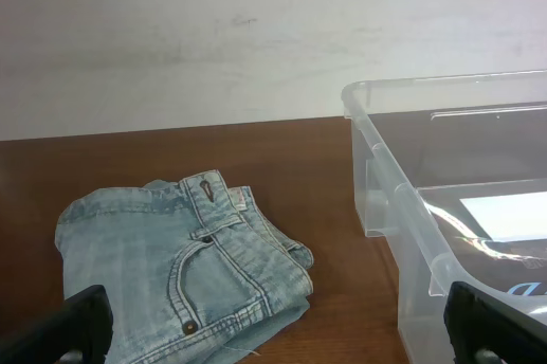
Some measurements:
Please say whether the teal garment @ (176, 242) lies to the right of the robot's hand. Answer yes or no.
No

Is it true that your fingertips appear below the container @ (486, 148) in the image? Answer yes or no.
Yes.

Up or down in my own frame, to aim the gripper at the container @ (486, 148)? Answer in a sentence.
For pointing at the container @ (486, 148), the required vertical shift in the end effector's frame is down.

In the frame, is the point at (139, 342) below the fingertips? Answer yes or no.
Yes.

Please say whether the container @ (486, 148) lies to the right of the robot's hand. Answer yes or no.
Yes

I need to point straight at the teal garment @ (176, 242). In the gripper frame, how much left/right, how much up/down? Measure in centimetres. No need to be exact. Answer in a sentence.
To line the gripper up with the teal garment @ (176, 242) in its own frame, it should move 10 centimetres left and 12 centimetres down.

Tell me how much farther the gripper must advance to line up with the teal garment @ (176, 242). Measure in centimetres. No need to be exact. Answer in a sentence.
The fingertips would draw level with the teal garment @ (176, 242) after a forward move of 19 centimetres.

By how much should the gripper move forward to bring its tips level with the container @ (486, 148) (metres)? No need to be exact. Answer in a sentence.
Along where the gripper points, the separation between its tips and the container @ (486, 148) is 0.29 metres.

